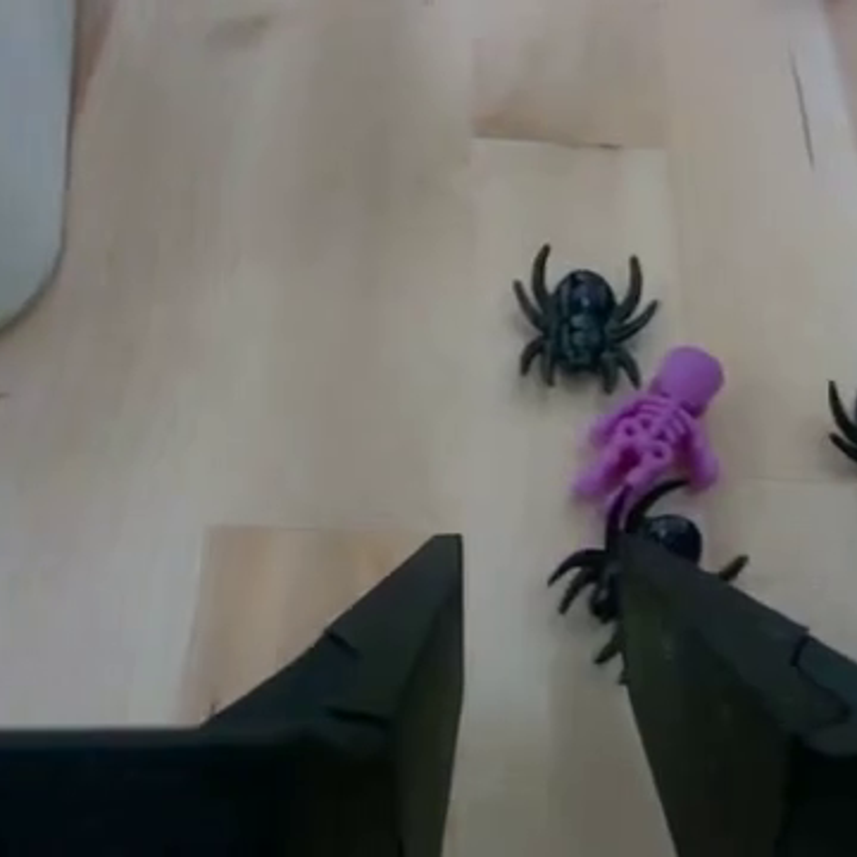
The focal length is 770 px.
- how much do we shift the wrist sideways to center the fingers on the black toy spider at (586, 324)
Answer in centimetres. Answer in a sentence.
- The sideways correction needed to align the end effector with the black toy spider at (586, 324) is 1.1 cm to the right.
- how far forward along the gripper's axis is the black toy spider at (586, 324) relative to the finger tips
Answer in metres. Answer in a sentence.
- Looking down the gripper's axis, the fingertips are behind the black toy spider at (586, 324) by 0.050 m.
